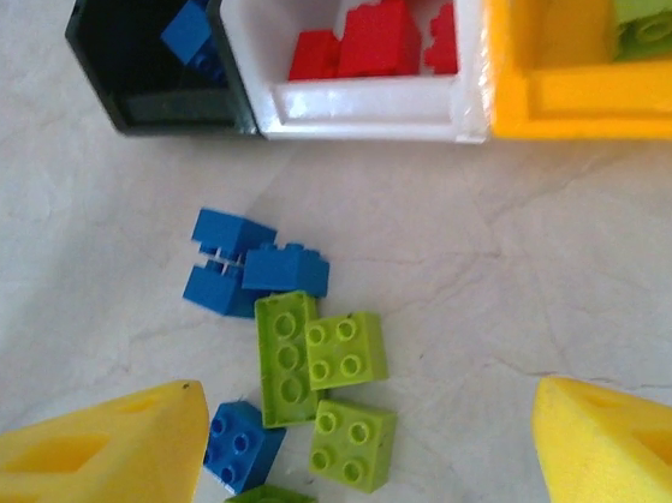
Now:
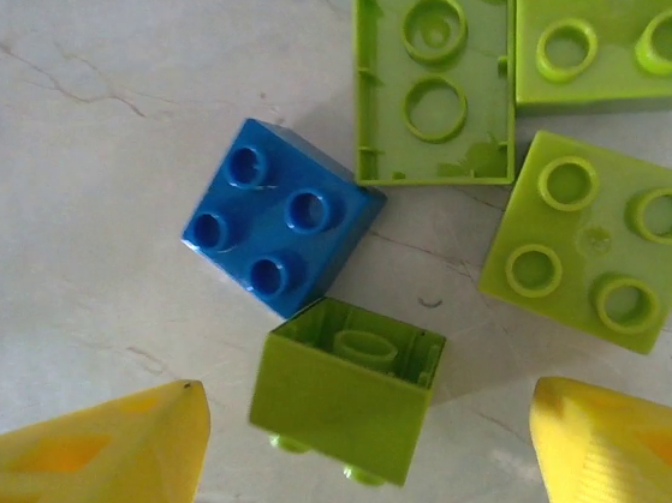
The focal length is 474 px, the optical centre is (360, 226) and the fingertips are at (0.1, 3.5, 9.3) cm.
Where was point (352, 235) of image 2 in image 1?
[265, 451]
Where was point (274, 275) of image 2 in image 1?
[231, 474]
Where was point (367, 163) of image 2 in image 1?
[270, 417]
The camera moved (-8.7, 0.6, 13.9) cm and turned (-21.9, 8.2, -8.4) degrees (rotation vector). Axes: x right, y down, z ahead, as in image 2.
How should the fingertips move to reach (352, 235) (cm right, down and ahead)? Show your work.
Same point in image 1: (265, 451)
Lens distortion: small
With the camera's turn undone = (265, 451) rotated by (21.9, -8.2, 8.4) degrees = (186, 240)
Disparity in x = 186 - 352 = -166 px
Pixels from centre = 186 - 360 = -174 px
Depth = (focal length * move right - pixels from centre * move ahead) / disparity = (474 * (-8.7) - (-174) * 13.9) / (-166) = (-4123.8 - (-2418.6)) / (-166) = -1705.2 / (-166) = 10.3 cm
Right of the camera = (x - centre x) * depth / focal length = (352 - 360) * 10.3 / 474 = -0.2 cm
Down from the camera = (y - centre y) * depth / focal length = (235 - 226) * 10.3 / 474 = 0.2 cm
From the fingertips = (right, down, depth) - fingertips = (-0.2, 0.2, 10.3) - (0.1, 3.5, 9.3) = (-0.3, -3.3, 1.0) cm
Would the fingertips close on that exact spot? no
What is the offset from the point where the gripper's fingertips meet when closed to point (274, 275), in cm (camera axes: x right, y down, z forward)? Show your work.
Same point in image 1: (231, 474)
Lens distortion: small
With the camera's turn undone = (231, 474) rotated by (21.9, -8.2, 8.4) degrees = (152, 256)
Disparity in x = 152 - 274 = -122 px
Pixels from centre = 152 - 360 = -208 px
Depth = (focal length * move right - pixels from centre * move ahead) / disparity = (474 * (-8.7) - (-208) * 13.9) / (-122) = (-4123.8 - (-2891.2)) / (-122) = -1232.6 / (-122) = 10.1 cm
Right of the camera = (x - centre x) * depth / focal length = (274 - 360) * 10.1 / 474 = -1.8 cm
Down from the camera = (y - centre y) * depth / focal length = (275 - 226) * 10.1 / 474 = 1.0 cm
From the fingertips = (right, down, depth) - fingertips = (-1.8, 1.0, 10.1) - (0.1, 3.5, 9.3) = (-1.9, -2.5, 0.8) cm
Would the fingertips close on that exact spot? no
